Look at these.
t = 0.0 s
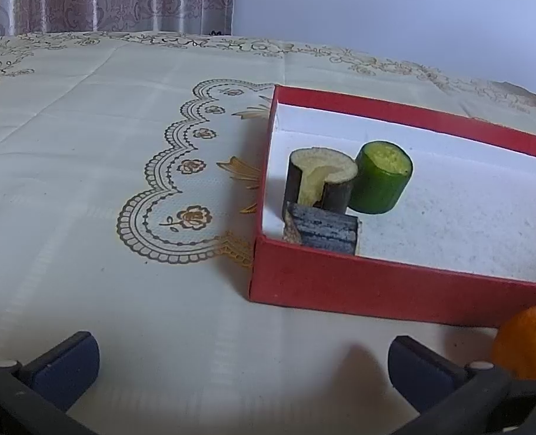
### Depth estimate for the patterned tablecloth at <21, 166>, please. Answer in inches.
9.8 in

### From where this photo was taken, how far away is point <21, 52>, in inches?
18.3 in

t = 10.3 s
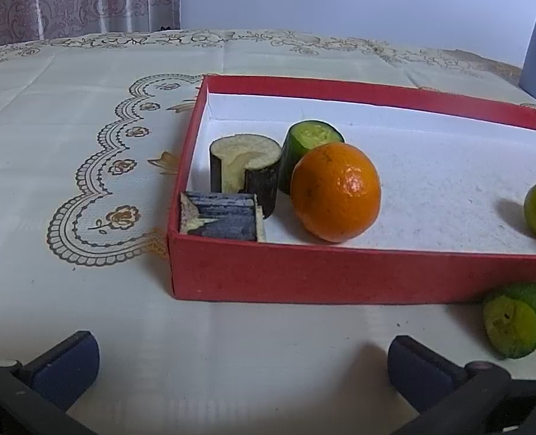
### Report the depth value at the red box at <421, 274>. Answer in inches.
6.5 in

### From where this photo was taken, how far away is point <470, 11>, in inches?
38.1 in

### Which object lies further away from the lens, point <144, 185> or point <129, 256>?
point <144, 185>

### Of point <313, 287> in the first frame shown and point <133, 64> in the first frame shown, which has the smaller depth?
point <313, 287> in the first frame shown

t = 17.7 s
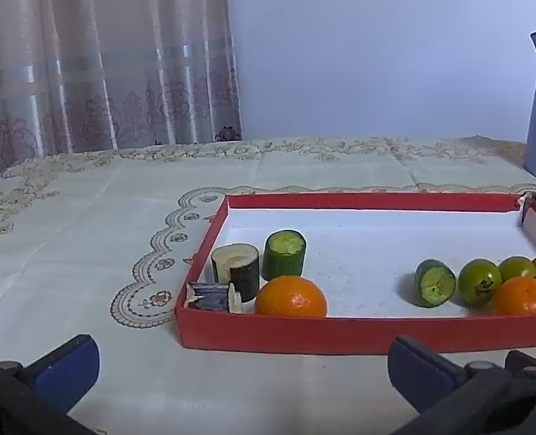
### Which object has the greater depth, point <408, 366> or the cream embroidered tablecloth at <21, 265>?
the cream embroidered tablecloth at <21, 265>

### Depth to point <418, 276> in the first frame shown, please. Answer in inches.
6.4 in

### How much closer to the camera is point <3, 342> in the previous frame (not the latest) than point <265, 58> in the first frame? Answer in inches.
14.1 in

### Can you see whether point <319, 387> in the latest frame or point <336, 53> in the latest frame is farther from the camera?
point <336, 53> in the latest frame

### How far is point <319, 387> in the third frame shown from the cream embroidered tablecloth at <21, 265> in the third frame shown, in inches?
12.4 in

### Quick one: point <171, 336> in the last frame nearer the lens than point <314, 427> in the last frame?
no

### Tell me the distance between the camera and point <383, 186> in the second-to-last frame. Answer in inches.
10.1 in

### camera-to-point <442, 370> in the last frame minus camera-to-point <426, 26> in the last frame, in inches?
-38.2 in

